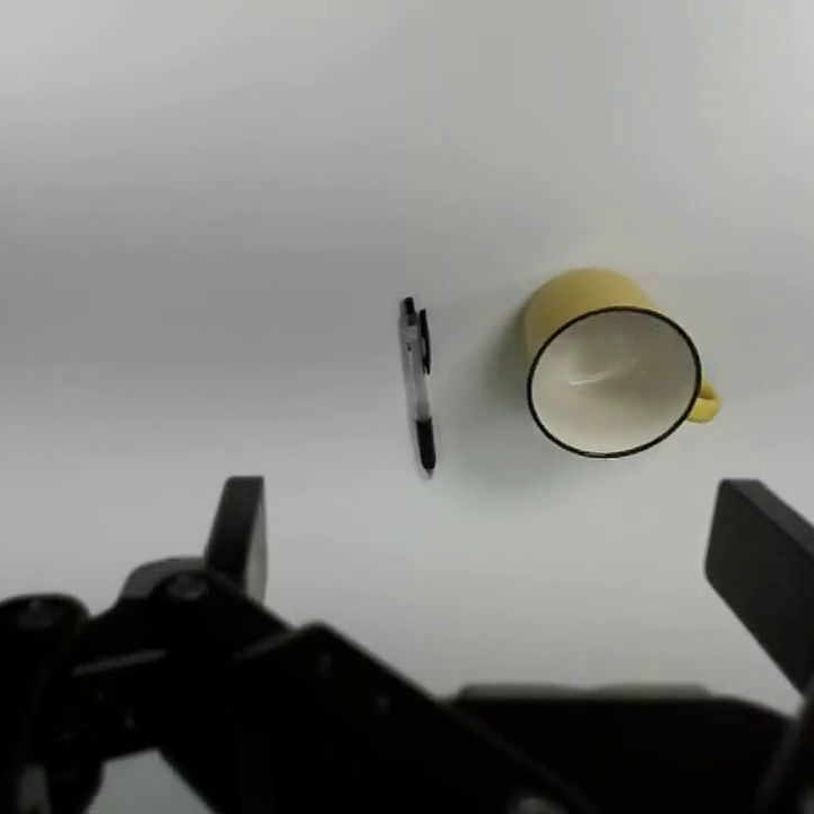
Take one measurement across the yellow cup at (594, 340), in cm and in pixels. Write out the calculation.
Physical size ≈ 11.7 cm
Edges: (565, 274), (644, 449)
Size in pixels = √((644 - 565)² + (449 - 274)²) = 192 px
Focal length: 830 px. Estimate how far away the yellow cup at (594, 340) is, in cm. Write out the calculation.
Distance = focal length × physical size / size in pixels = 830 × 11.7 / 192 = 50.6 cm
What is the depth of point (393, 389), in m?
0.587
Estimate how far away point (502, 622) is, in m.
0.694
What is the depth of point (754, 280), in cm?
52.9
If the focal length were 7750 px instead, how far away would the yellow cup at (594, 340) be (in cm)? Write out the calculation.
Distance = focal length × physical size / size in pixels = 7750 × 11.7 / 192 = 472.3 cm
